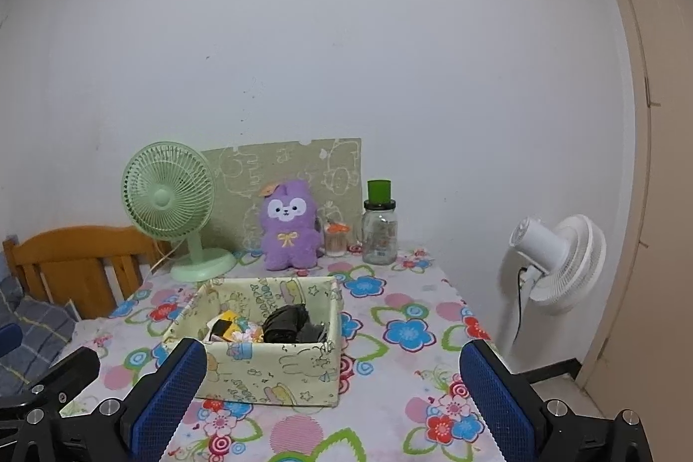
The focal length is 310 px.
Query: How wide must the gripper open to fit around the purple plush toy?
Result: I'd put it at 121 mm.
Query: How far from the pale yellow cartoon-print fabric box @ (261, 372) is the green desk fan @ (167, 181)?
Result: About 434 mm apart.
